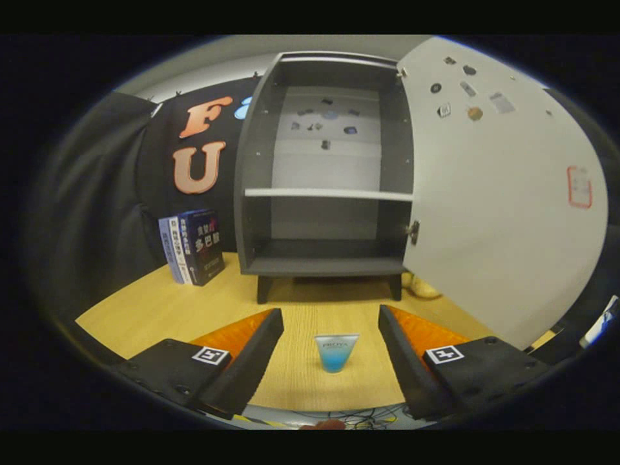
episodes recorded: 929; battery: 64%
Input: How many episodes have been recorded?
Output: 929 episodes
Input: How far back from the lens is pixel <492, 152> in meters? A rough figure will do.
Output: 0.21 m.
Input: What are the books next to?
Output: The books are next to the grey cabinet, on its left.
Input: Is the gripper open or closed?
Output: The gripper is open.
Input: Tell me how far it is between pixel <434, 104> and pixel <343, 110>. (in meters) A rough figure will do.
Output: 0.50 m.
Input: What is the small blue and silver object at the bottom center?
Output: A small tube, standing on its cap
Input: how far between the wooden table located at <173, 303> and pixel <248, 313>
(in meters) A rough figure will do.
Output: 0.25 m.
